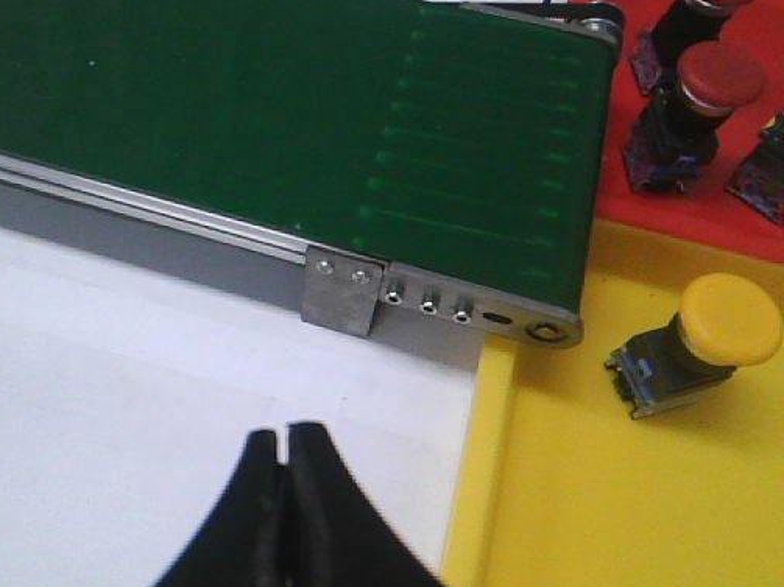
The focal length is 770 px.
Because of the yellow tray @ (616, 541), which side of the frame is the safe lane, right or left? Left
Would taping a card over the left half of the image leave the yellow button @ (730, 319) mostly uncovered? Yes
If the hand sits mid-frame, which side of it, right or left, has less room to spare because of the yellow tray @ (616, 541)? Right
